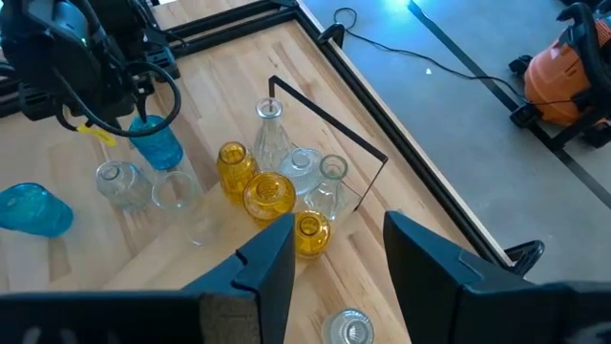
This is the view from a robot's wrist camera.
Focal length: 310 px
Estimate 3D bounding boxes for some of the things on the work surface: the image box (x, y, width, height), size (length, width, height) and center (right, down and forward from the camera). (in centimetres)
1. clear glass bottle: [96, 161, 57, 49]; [5.6, 5.1, 9.4]; [-28.0, 2.7, 49.8] cm

